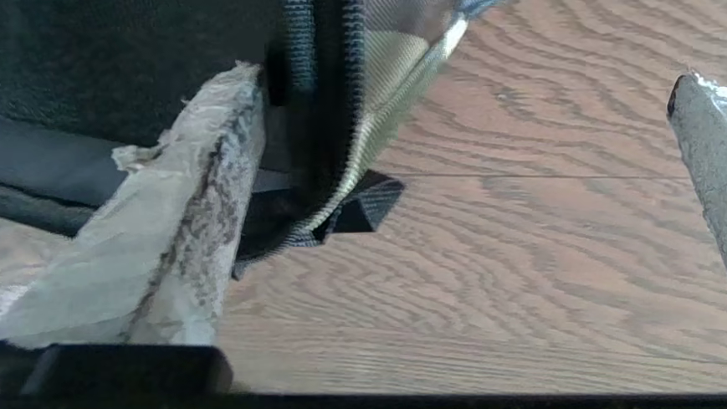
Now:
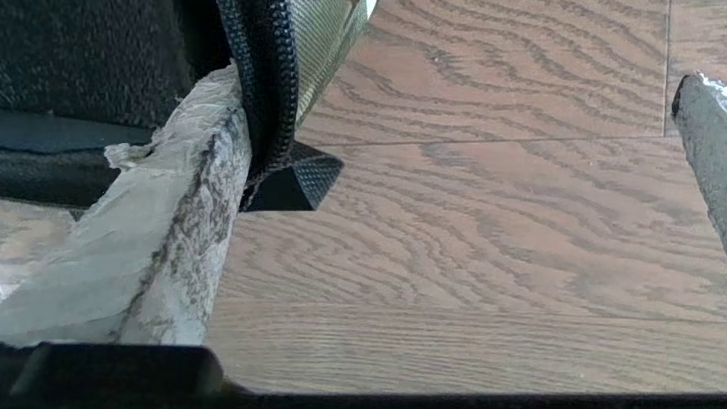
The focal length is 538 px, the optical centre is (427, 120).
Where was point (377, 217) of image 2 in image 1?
[431, 247]
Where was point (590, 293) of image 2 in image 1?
[643, 332]
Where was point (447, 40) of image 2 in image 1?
[513, 77]
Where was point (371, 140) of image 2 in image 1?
[431, 171]
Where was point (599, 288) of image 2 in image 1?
[653, 327]
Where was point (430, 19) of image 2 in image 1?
[498, 56]
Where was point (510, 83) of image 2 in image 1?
[574, 120]
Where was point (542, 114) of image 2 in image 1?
[605, 152]
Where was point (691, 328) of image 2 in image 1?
out of view
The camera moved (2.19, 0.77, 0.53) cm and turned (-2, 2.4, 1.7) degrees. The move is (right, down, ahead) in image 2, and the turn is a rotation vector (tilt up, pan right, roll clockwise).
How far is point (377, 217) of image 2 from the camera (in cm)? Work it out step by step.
Match in image 1: (431, 247)
Lens distortion: small
Without the rotation = (431, 247) rotated by (2, -2.4, -1.7) degrees = (412, 228)
Disparity in x = 412 - 377 = 35 px
Pixels from centre = 412 - 427 = -15 px
Depth = (focal length · move right - pixels from centre · move ahead) / disparity = (538 · 2.19 - (-15) · 0.53) / 35 = (1178.22 - (-7.95)) / 35 = 1186.17 / 35 = 33.9 cm
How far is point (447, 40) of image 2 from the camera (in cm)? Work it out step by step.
Match in image 1: (513, 77)
Lens distortion: small
Without the rotation = (513, 77) rotated by (2, -2.4, -1.7) degrees = (489, 56)
Disparity in x = 489 - 447 = 42 px
Pixels from centre = 489 - 427 = 62 px
Depth = (focal length · move right - pixels from centre · move ahead) / disparity = (538 · 2.19 - 62 · 0.53) / 42 = (1178.22 - 32.86) / 42 = 1145.36 / 42 = 27.3 cm
